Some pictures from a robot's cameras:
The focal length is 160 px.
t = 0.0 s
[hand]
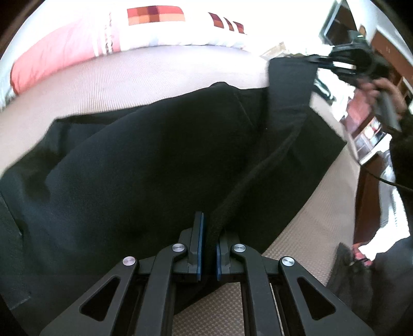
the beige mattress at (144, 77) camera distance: 23.1cm
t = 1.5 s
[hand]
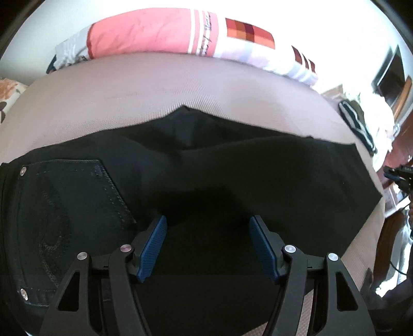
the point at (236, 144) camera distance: 16.2cm
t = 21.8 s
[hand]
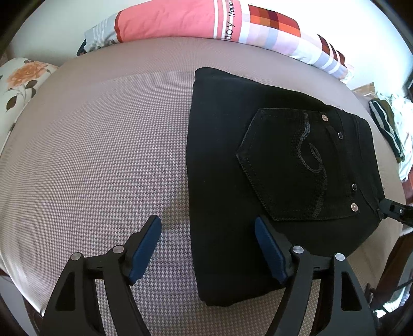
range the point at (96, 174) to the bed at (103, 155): 2.2cm
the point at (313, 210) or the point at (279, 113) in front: The point at (313, 210)
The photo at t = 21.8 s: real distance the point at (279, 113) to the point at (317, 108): 6.9cm
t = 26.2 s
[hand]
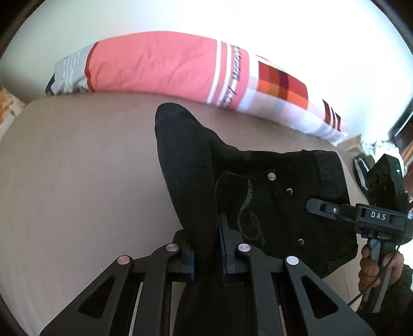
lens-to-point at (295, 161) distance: 17.1cm
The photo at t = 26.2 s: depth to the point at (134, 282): 6.3cm
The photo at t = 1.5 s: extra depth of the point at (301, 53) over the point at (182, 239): 29.8cm
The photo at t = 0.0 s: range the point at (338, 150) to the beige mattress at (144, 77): 40.4cm
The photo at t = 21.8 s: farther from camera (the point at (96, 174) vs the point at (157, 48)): The point at (157, 48)
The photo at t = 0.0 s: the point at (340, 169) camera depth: 22.9cm
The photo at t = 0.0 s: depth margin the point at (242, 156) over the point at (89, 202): 6.3cm
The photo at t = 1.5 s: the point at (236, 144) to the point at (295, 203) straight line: 9.1cm
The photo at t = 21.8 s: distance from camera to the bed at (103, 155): 14.4cm
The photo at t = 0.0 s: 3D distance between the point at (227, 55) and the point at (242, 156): 43.6cm
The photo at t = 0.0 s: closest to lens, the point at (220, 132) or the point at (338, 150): The point at (220, 132)
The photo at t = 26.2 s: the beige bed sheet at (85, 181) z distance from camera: 17.7cm
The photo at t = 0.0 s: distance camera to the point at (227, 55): 40.5cm
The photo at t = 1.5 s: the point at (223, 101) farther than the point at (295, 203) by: 9.6cm
